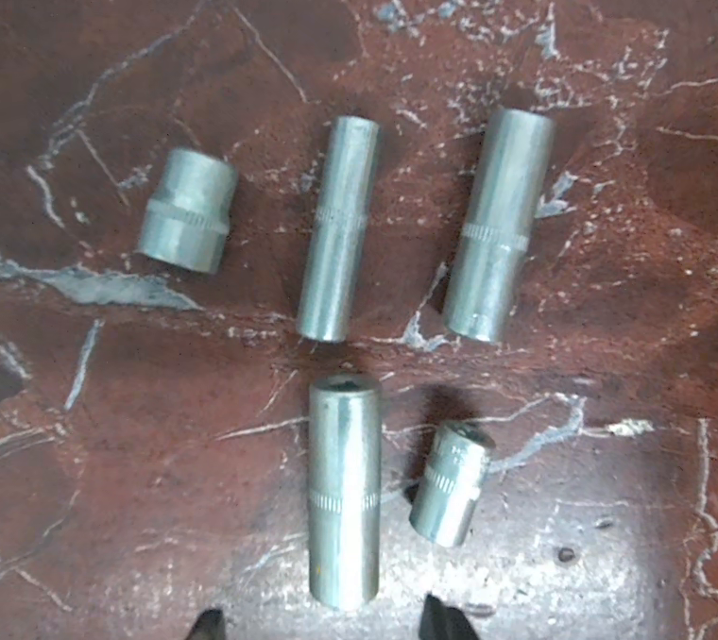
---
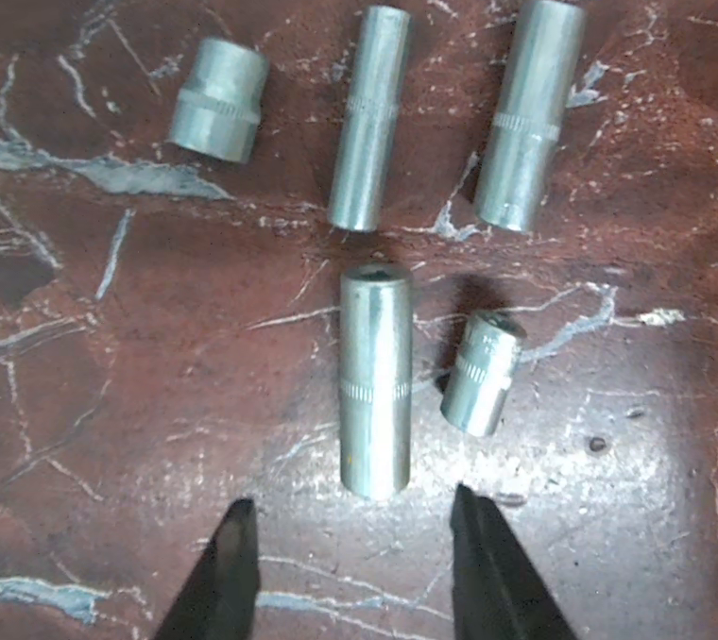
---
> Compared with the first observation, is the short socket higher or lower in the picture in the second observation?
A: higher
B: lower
A
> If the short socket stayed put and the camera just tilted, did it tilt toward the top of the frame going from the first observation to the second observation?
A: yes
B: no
B
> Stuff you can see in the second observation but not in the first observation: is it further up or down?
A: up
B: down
B
